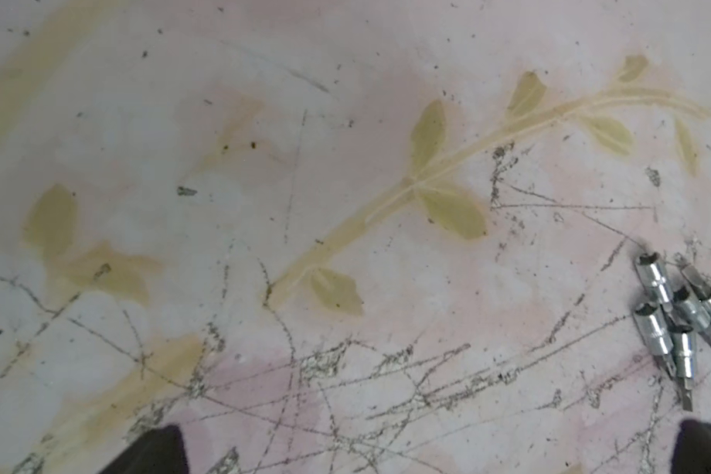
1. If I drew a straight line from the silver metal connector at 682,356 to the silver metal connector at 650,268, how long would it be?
0.039 m
